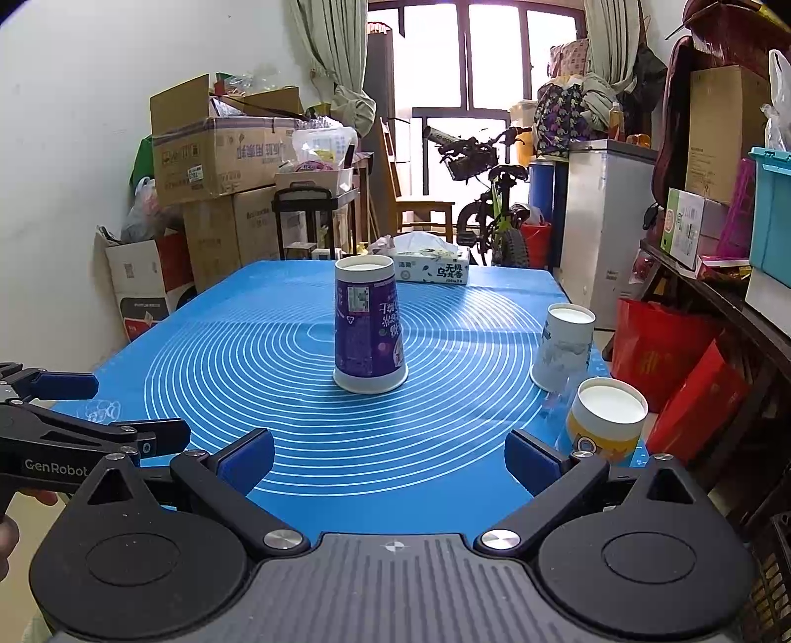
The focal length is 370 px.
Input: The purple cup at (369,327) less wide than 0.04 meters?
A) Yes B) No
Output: B
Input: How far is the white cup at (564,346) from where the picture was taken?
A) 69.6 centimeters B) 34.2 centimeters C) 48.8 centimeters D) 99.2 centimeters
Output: B
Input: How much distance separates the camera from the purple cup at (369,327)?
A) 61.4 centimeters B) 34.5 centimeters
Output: B
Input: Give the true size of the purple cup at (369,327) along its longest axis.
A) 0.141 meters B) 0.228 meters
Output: A
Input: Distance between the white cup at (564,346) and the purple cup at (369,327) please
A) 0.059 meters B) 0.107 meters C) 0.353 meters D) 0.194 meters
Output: D
